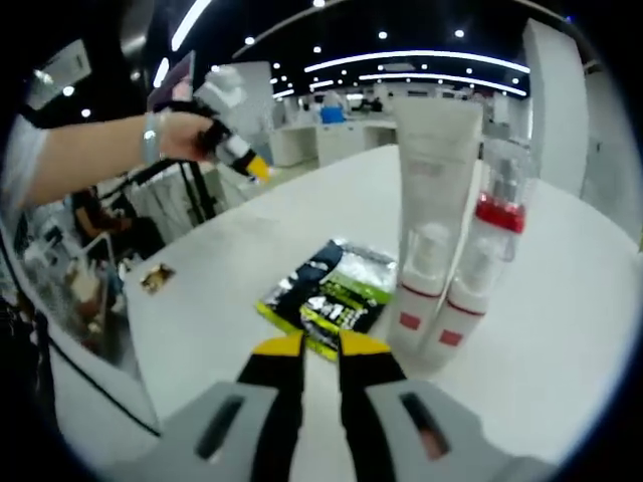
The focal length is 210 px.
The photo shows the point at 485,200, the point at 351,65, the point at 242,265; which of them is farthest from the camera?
the point at 351,65

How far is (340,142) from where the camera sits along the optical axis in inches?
98.66

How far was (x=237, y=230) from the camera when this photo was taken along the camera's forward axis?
1.229 ft

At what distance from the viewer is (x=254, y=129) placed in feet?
11.499

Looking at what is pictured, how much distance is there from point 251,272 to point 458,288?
0.804 feet

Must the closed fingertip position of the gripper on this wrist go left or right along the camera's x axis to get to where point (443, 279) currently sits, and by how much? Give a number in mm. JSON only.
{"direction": "right", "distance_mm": 57}

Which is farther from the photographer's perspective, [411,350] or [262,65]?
[262,65]

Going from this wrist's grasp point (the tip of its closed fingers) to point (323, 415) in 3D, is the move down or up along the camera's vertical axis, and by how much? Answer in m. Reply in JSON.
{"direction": "down", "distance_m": 0.081}

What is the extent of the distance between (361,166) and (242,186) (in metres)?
1.575

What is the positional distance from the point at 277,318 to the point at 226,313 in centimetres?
6.6

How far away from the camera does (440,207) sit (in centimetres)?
12.1

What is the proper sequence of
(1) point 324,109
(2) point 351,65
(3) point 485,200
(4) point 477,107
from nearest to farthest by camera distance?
(4) point 477,107 → (3) point 485,200 → (1) point 324,109 → (2) point 351,65

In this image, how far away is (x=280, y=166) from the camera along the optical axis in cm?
341.0

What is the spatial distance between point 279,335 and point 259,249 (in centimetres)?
15.7

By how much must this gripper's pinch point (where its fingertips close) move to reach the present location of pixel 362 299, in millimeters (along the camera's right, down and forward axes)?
(31, 7, 84)

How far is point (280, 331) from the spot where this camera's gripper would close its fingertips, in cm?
9.1

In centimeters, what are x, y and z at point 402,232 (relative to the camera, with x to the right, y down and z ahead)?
(6.2, -0.6, 15.4)

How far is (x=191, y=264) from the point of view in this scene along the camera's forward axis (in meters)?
0.300

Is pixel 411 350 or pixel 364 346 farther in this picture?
pixel 411 350

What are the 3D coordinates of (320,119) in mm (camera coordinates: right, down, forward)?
(-12, -1685, 2615)

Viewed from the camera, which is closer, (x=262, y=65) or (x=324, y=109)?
(x=324, y=109)

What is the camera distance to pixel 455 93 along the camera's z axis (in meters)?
2.820

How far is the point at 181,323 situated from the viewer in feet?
0.663

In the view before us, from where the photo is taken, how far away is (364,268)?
0.251 m

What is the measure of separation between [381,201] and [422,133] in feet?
0.993

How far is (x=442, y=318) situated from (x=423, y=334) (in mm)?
25

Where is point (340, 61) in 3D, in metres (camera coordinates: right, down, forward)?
(0.457, -4.471, 3.856)
